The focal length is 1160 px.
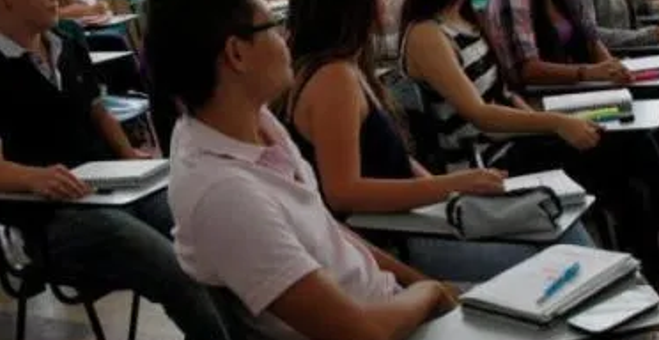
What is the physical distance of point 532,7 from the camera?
3636 mm

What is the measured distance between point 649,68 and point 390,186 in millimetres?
1590

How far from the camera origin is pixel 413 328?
1664mm

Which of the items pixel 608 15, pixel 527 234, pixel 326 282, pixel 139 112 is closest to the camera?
pixel 326 282

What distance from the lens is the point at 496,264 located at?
2397mm

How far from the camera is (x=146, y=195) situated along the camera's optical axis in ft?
7.92

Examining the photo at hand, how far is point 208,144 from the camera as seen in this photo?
5.35ft

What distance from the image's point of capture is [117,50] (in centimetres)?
536

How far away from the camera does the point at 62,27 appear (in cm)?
316

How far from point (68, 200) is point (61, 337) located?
48.0 inches

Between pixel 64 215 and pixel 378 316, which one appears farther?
pixel 64 215

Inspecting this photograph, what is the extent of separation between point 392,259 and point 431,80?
0.90 metres

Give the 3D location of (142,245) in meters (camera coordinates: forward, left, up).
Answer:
(2.57, 0.41, -0.16)

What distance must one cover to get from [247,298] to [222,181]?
157 mm

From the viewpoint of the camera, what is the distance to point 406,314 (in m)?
1.66

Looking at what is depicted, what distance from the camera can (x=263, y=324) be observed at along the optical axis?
1650 mm

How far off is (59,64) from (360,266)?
4.73 ft

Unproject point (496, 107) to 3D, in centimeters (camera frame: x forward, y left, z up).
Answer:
(293, -43, 16)

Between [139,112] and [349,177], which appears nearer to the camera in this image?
[349,177]

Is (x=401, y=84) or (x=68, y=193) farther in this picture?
(x=401, y=84)

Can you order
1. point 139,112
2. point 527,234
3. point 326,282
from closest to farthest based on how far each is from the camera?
point 326,282 < point 527,234 < point 139,112

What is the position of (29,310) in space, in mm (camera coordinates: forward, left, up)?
(3776, 948, -445)

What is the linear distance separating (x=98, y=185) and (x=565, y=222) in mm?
994
